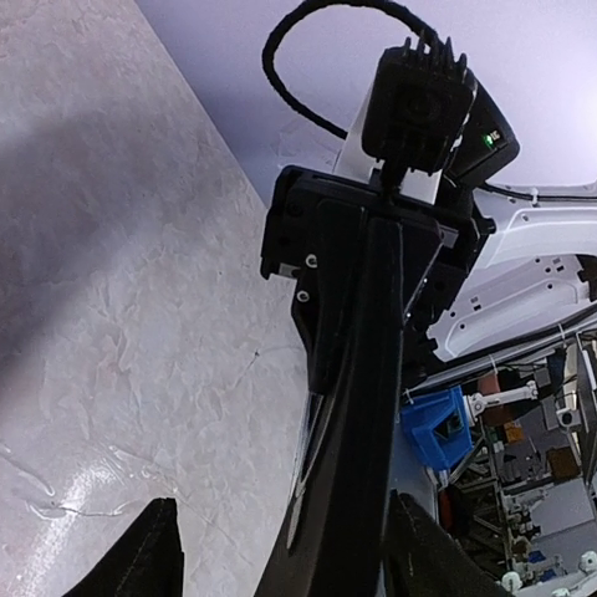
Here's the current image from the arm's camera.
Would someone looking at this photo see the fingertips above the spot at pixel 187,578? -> Yes
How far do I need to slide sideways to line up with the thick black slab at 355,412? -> 1.6 centimetres right
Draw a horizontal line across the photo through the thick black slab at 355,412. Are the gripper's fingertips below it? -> Yes
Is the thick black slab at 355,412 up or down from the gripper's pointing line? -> Up
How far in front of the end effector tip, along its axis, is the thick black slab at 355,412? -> About 1.0 centimetres
